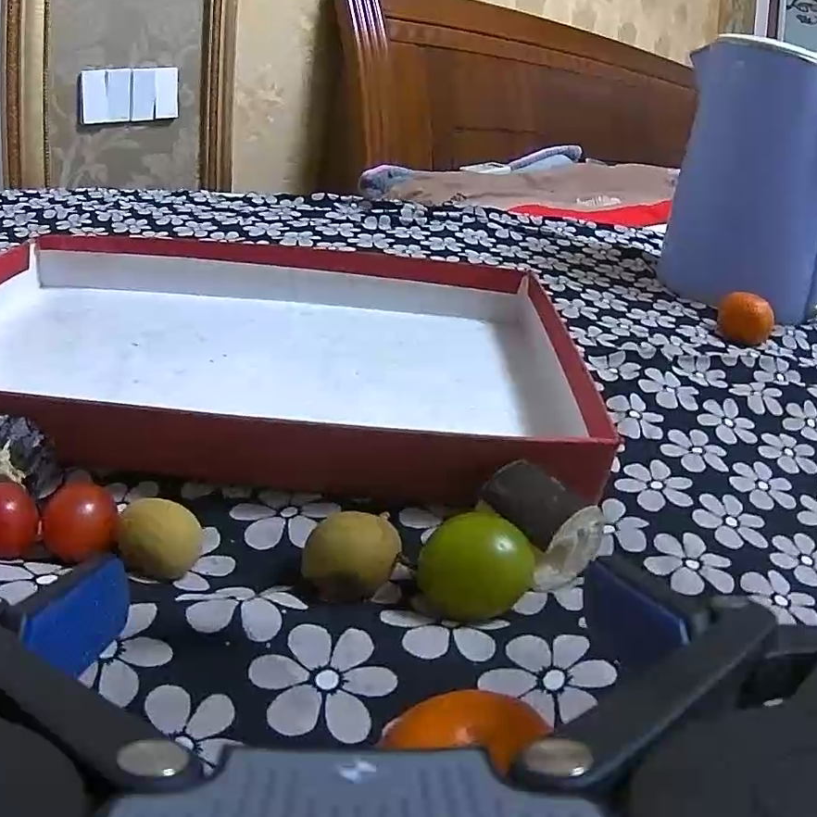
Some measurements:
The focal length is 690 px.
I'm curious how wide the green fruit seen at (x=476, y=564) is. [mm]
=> 35
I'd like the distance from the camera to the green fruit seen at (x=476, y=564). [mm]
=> 196
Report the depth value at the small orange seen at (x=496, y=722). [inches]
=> 5.1
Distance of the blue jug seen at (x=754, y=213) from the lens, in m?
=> 0.476
